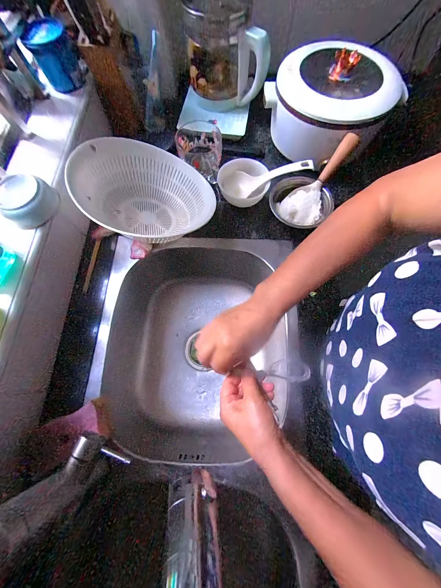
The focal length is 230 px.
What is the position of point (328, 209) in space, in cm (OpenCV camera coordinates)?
(23.8, -18.5, 49.6)

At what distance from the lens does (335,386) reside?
0.999ft

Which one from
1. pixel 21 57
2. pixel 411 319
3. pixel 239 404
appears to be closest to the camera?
pixel 411 319

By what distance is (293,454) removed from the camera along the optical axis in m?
0.27

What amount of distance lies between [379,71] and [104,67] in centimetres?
60.1

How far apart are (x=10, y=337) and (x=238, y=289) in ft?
1.56

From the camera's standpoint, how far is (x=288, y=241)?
515 millimetres

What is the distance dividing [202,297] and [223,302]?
0.201 ft

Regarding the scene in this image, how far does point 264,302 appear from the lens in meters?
0.31

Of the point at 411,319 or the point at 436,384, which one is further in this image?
the point at 411,319

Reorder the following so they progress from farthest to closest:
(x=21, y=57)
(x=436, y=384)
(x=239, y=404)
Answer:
1. (x=21, y=57)
2. (x=239, y=404)
3. (x=436, y=384)

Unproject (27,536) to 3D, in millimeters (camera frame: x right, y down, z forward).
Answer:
(-193, 242, 224)

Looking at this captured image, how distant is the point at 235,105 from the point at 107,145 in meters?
0.36

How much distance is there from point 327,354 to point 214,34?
68.2 centimetres

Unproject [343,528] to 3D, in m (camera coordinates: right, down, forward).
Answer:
(0.126, 0.241, 0.231)

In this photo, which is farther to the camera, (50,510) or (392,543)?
(50,510)

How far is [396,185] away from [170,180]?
1.443ft

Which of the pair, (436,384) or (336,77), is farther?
(336,77)

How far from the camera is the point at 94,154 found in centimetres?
45.7

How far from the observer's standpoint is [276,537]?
1.192 ft

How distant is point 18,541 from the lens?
8.59 inches

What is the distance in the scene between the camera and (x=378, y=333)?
0.789 ft

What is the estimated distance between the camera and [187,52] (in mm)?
519
